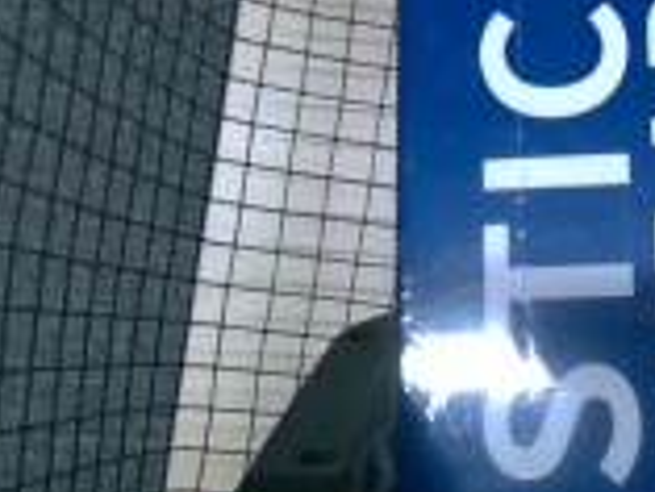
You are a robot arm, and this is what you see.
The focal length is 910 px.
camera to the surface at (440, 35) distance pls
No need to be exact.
around 91 mm
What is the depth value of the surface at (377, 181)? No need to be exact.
around 339 mm
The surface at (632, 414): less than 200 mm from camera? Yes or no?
yes
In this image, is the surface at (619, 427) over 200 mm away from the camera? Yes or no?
no
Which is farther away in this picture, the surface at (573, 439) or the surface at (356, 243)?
the surface at (356, 243)
